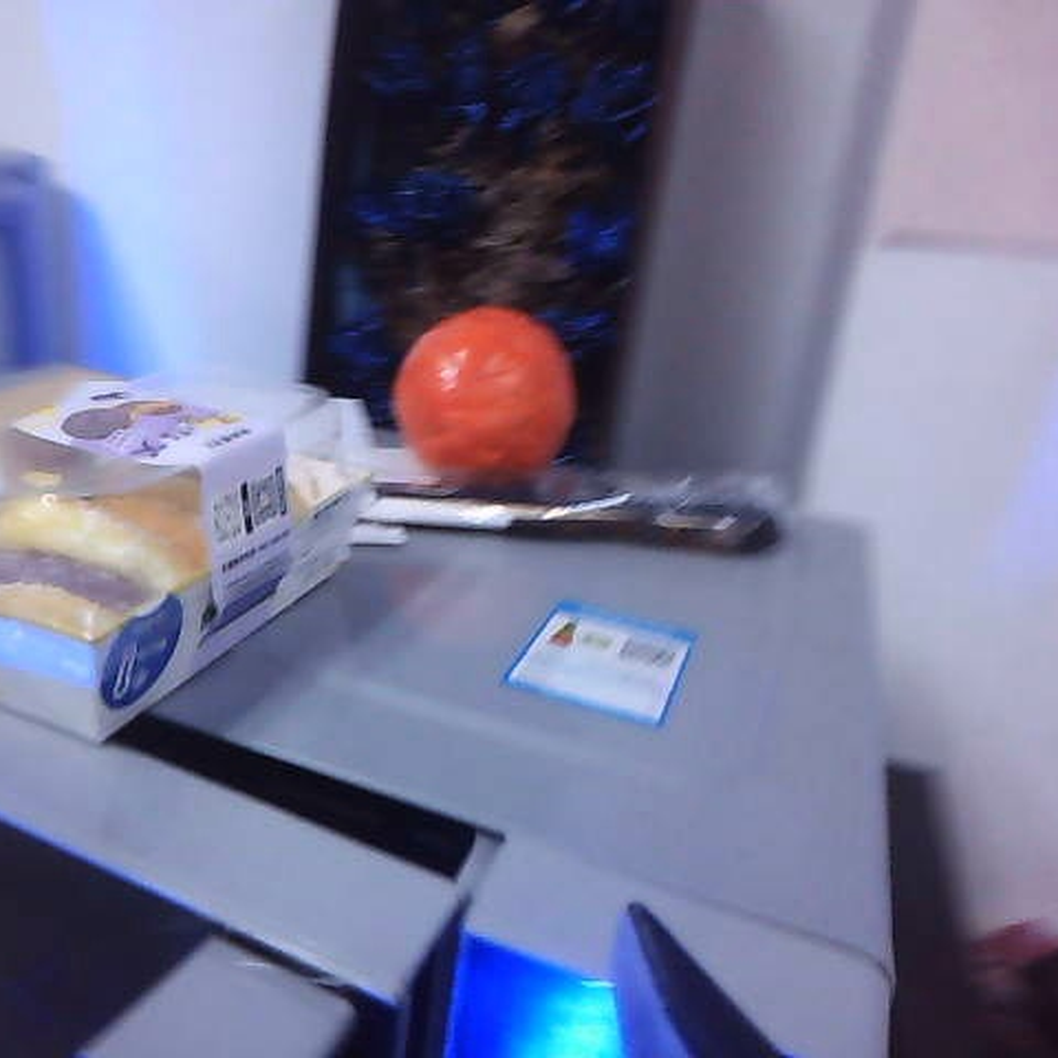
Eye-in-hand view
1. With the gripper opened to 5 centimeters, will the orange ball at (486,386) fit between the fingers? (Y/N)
N.
